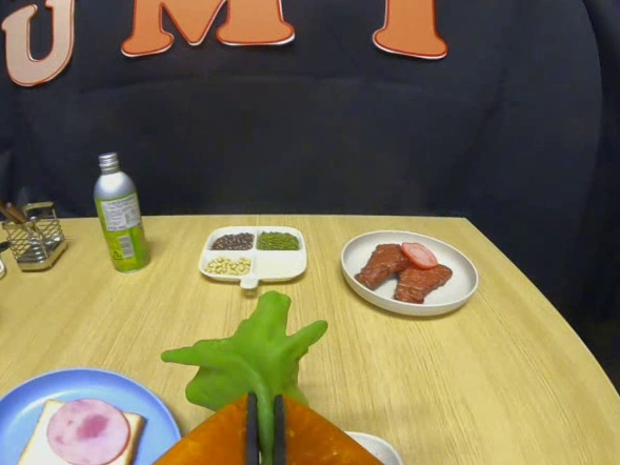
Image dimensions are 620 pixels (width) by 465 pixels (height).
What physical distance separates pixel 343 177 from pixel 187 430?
24.10 inches

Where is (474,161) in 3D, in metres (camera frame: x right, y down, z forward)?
(0.367, -0.184, 0.692)

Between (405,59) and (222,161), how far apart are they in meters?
0.457

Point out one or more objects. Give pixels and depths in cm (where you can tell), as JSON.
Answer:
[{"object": "white plate", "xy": [454, 284], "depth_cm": 46.2}, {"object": "wooden counter", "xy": [511, 381], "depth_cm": 29.7}, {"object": "small wire basket", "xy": [35, 236]}, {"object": "white divided dish", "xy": [255, 253], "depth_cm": 51.4}, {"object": "white tray", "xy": [382, 449], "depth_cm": 21.8}, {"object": "blue plate", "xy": [5, 439], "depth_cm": 15.1}]

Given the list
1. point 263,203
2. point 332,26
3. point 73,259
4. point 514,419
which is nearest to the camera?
point 514,419

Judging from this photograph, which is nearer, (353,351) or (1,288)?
(353,351)

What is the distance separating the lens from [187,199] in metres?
0.754

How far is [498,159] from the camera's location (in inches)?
26.67

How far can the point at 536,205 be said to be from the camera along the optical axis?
0.685 m

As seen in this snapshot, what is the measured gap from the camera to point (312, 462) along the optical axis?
0.081m

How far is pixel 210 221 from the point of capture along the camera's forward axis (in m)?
0.653

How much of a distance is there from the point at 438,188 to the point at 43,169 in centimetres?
102.7

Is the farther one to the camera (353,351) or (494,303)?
(494,303)

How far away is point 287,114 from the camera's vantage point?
0.657m

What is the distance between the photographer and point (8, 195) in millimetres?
804

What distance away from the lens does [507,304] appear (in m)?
0.426

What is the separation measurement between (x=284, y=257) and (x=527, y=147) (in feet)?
2.005

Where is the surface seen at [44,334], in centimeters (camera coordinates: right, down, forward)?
(-32.7, 14.0, 31.8)
